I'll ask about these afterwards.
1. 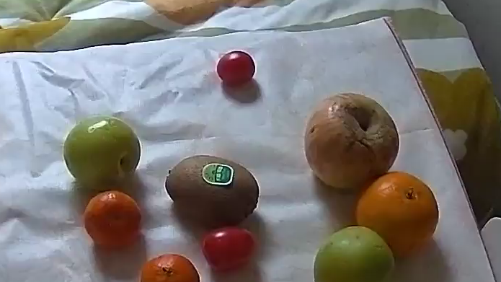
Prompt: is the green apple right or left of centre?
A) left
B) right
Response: B)

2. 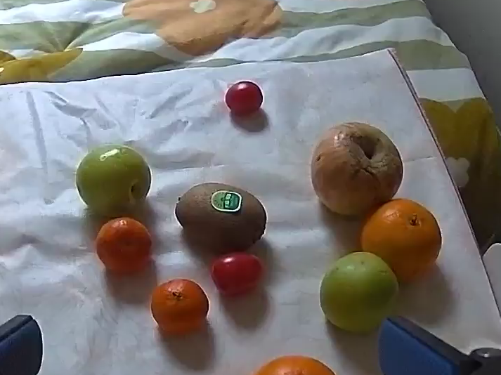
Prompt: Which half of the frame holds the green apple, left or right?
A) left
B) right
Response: B)

